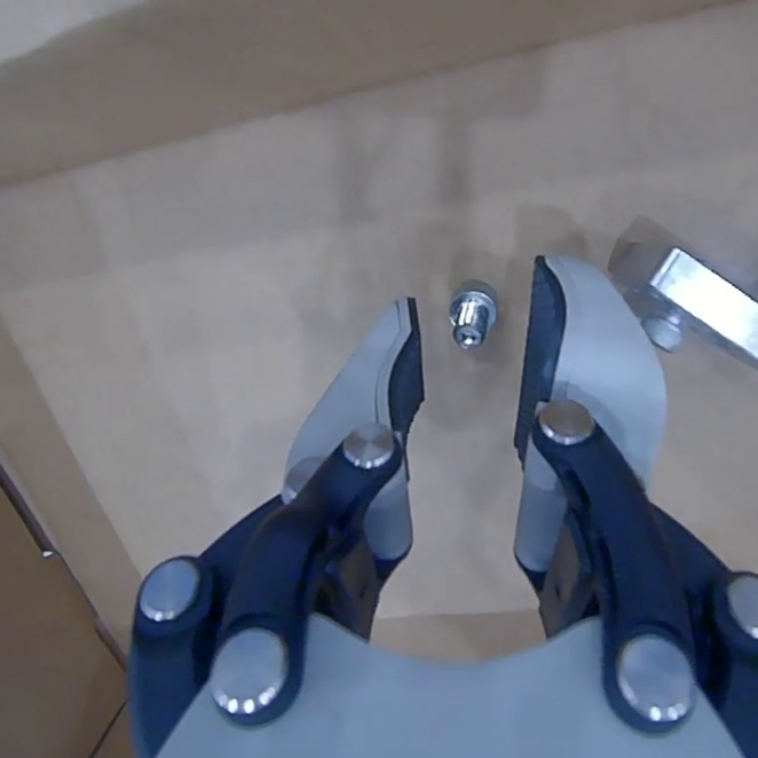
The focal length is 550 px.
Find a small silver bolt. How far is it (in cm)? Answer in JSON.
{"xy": [473, 320], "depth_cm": 13.8}
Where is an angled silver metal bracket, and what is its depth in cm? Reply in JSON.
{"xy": [733, 301], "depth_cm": 11.5}
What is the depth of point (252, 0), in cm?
7.3
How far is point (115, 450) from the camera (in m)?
0.17
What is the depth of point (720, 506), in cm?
16.0
